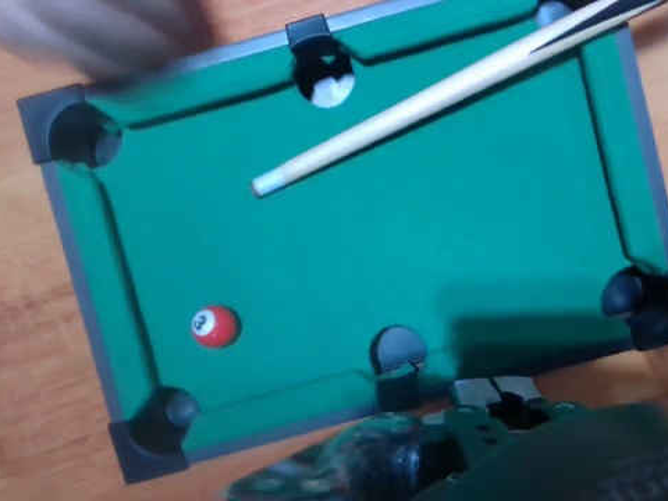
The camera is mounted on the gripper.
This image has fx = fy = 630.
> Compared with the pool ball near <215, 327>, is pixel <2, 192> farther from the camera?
yep
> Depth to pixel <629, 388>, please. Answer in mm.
411 millimetres
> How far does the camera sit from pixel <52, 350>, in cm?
44.7 centimetres
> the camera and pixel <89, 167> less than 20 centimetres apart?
nope
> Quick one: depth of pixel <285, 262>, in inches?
15.0 inches
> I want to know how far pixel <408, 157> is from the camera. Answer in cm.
37.5 centimetres
